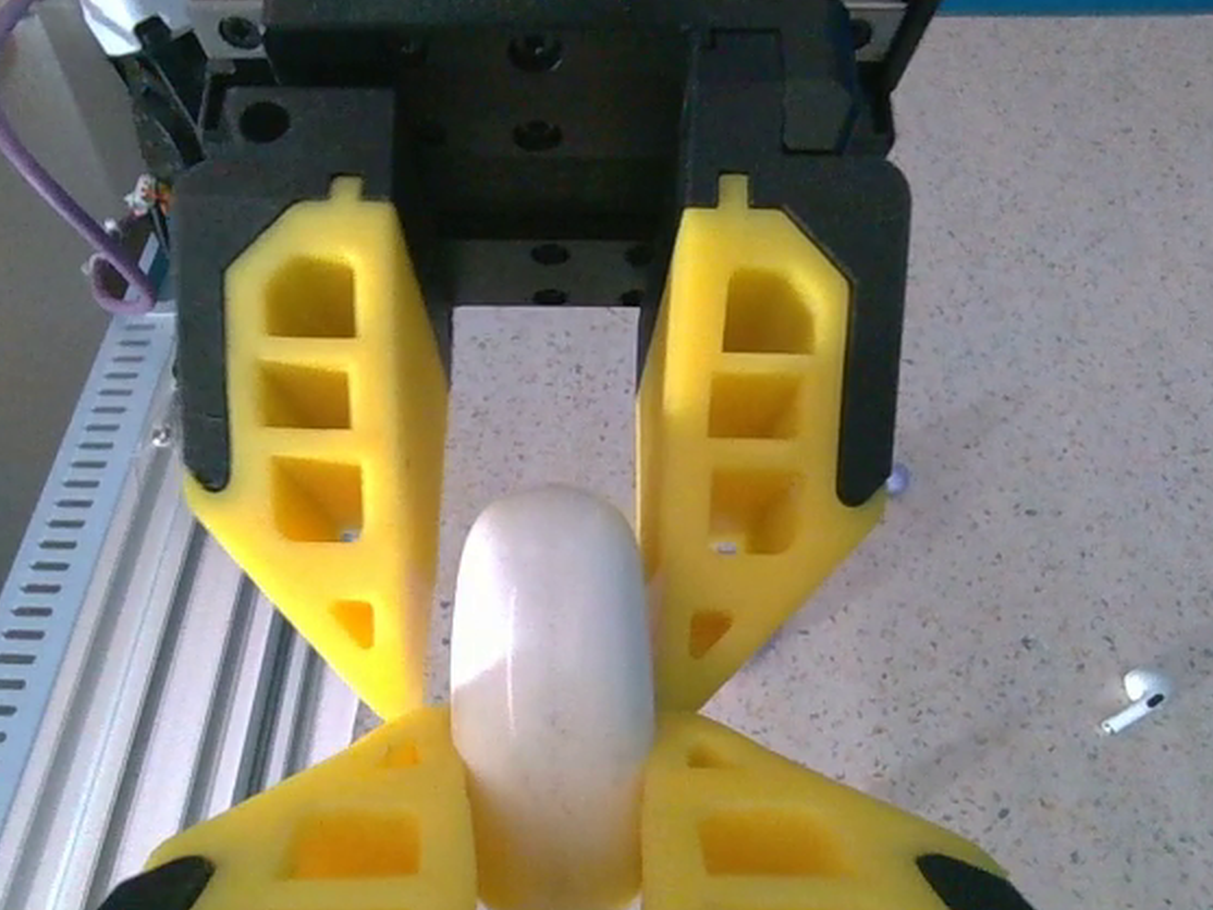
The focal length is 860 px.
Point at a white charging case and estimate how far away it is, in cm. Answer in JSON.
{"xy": [549, 601], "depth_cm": 8.1}
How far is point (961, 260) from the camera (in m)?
0.47
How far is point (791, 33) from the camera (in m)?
0.10
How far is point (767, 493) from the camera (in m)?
0.10
